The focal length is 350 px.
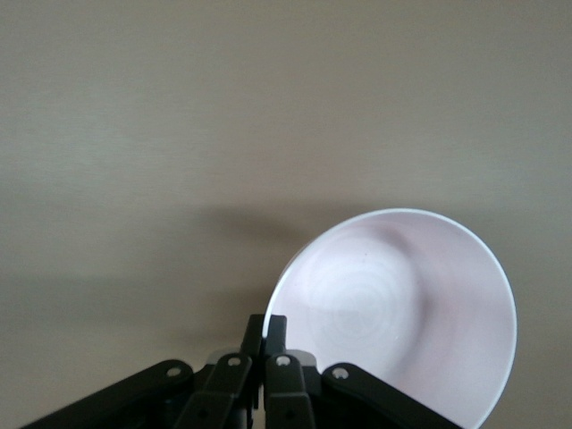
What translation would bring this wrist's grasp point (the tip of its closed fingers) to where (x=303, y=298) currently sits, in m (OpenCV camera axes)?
(0.018, -0.018, 0.027)

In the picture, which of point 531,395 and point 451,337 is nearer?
point 451,337

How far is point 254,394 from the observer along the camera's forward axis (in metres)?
0.127

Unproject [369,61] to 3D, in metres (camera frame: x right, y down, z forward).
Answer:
(0.061, -0.119, 0.260)

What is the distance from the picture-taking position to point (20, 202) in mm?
235

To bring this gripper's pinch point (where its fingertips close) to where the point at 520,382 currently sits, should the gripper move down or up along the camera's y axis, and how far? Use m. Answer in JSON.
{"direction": "down", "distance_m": 0.085}

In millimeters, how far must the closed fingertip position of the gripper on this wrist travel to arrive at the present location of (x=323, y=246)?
60

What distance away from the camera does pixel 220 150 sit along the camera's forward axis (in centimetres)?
25.1

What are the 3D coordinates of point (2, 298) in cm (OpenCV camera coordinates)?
(-20.0, 5.6, 24.0)

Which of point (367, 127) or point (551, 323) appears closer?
point (367, 127)

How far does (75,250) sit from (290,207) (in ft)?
0.513

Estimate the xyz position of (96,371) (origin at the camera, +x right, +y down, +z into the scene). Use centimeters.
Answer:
(-14.2, 11.3, 25.3)

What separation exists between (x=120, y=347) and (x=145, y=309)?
34mm

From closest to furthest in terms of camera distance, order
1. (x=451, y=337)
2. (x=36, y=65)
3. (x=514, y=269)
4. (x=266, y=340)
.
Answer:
(x=266, y=340), (x=451, y=337), (x=36, y=65), (x=514, y=269)

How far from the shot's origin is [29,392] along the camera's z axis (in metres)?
0.248

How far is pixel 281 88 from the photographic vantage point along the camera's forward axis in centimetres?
25.3

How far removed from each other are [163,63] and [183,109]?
0.034 m

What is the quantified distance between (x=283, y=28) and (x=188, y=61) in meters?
0.073

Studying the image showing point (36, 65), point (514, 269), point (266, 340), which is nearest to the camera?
point (266, 340)

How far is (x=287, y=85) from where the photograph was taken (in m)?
0.253

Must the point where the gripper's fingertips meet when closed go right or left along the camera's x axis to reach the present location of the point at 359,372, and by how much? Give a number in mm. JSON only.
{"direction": "right", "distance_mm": 33}

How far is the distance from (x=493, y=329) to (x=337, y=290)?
0.079 m

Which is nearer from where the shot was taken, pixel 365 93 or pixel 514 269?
pixel 365 93

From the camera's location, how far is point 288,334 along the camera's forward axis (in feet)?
0.603

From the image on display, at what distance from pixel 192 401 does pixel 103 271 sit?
19.1cm

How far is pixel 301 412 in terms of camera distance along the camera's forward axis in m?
0.086

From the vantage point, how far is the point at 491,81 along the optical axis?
10.86 inches
